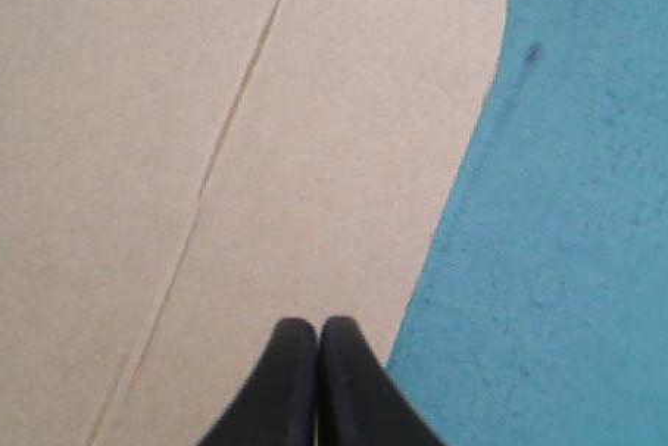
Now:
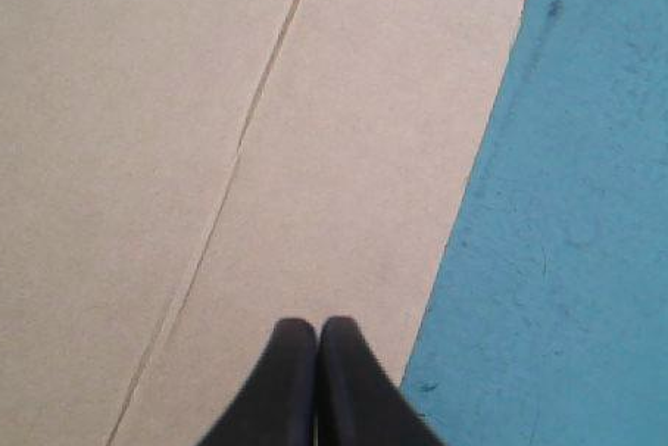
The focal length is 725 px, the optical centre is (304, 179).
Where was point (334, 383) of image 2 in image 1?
on the gripper
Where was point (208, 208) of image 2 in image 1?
[166, 263]
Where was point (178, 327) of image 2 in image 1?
[134, 387]
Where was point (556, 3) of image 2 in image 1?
[536, 47]
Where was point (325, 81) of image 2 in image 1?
[291, 129]
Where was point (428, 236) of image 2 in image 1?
[390, 295]
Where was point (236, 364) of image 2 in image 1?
[191, 424]
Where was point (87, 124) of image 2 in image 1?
[41, 173]
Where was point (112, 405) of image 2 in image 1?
out of view
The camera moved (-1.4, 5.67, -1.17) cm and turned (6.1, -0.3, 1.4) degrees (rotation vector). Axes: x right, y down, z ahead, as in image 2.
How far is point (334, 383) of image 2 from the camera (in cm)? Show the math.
Match in image 1: it moves with the camera, so can't triangulate
Estimated depth ≈ 9.6 cm
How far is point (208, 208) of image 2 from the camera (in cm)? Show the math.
Match in image 1: (166, 263)
Lens distortion: small
With the camera's turn undone = (166, 263) rotated by (-6.1, 0.3, -1.4) degrees = (170, 346)
Shift in y = 346 - 208 = 138 px
Pixels from centre = 346 - 179 = 167 px
Depth = (focal length × move down - pixels from centre × move ahead) / shift = (725 × 5.67 - 167 × (-1.17)) / 138 = (4110.75 - (-195.39)) / 138 = 4306.14 / 138 = 31.2 cm
